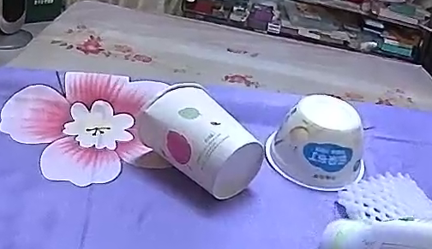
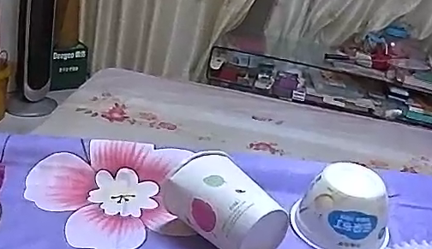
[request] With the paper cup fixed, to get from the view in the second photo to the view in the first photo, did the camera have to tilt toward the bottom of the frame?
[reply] yes
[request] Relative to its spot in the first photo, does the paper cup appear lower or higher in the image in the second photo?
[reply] lower
